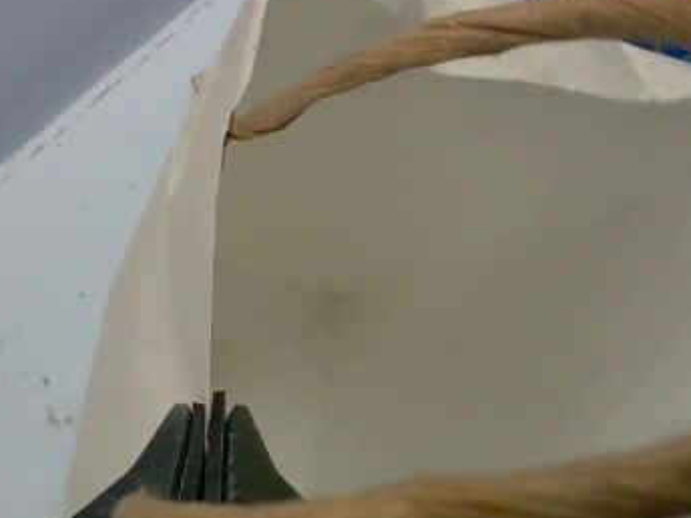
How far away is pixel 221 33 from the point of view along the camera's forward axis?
0.673 m

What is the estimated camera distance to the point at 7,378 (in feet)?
1.774

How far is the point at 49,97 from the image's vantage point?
67.7 cm

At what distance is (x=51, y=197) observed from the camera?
0.618m

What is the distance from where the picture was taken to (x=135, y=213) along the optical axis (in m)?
0.594

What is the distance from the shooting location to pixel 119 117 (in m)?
0.647
